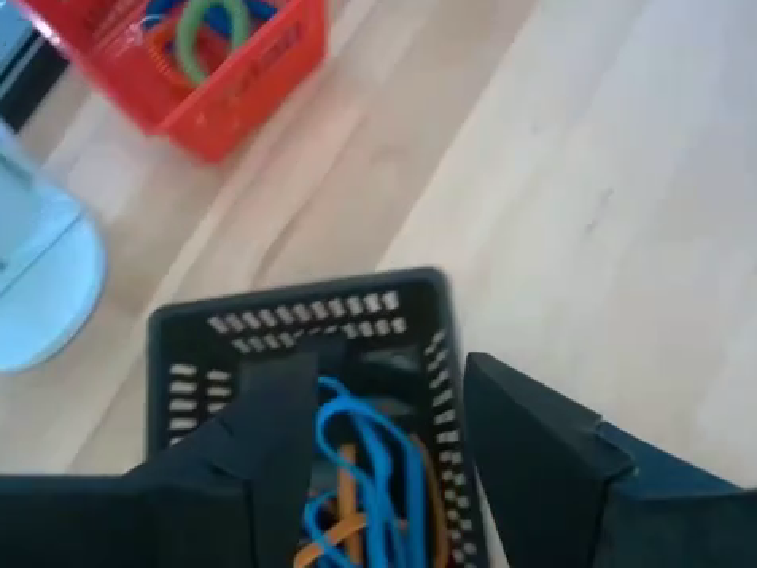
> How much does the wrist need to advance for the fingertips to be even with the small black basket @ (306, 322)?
9.2cm
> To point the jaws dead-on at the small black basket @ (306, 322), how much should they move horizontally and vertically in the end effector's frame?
2.5cm to the left, 2.8cm down
